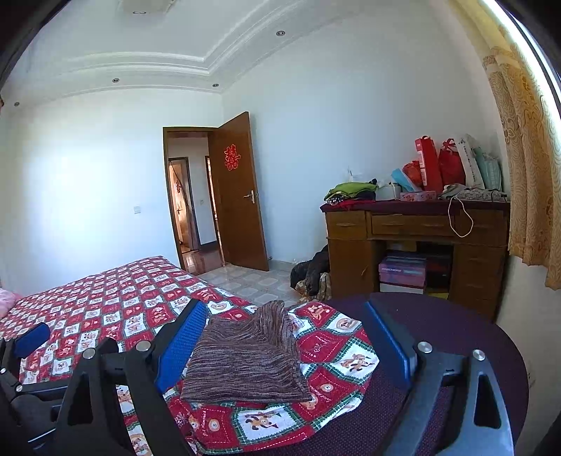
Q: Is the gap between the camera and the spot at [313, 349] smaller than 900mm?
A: Yes.
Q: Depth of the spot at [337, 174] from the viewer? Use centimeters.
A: 180.7cm.
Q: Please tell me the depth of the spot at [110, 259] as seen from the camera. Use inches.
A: 77.8in.
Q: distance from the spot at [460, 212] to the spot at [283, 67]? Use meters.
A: 2.292m.
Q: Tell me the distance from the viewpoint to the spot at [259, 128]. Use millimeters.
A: 2354mm.
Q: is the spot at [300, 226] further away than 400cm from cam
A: No.
